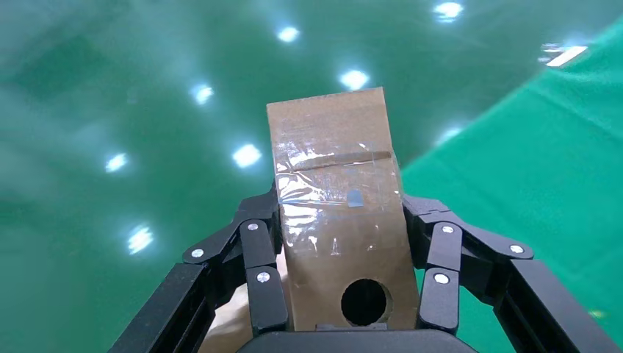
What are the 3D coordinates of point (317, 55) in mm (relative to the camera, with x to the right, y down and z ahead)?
(12, -310, 792)

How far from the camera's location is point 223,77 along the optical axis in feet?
2.75

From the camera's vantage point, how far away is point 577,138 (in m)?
0.57

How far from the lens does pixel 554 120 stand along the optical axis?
597 mm

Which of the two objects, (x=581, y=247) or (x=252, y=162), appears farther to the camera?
(x=252, y=162)

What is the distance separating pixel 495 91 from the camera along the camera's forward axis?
64.1cm

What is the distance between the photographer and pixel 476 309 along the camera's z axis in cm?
50.6

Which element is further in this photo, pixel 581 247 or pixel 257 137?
pixel 257 137

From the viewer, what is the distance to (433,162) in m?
0.62

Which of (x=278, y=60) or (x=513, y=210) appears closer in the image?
(x=513, y=210)

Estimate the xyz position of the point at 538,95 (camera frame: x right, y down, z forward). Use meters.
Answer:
(0.442, -0.166, 0.621)

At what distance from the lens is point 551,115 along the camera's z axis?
601 millimetres

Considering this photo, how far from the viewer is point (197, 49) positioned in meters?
0.91

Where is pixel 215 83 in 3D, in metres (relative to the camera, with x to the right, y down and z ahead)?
(-0.254, -0.255, 0.838)

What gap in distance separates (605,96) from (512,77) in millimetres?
159

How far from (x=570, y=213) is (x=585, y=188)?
54 millimetres

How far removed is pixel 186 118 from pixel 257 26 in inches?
12.89

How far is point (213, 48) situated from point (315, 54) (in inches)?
12.10

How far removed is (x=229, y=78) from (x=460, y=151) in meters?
0.59

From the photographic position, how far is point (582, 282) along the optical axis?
0.49 metres

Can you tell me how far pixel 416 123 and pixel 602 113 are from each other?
32.5 cm
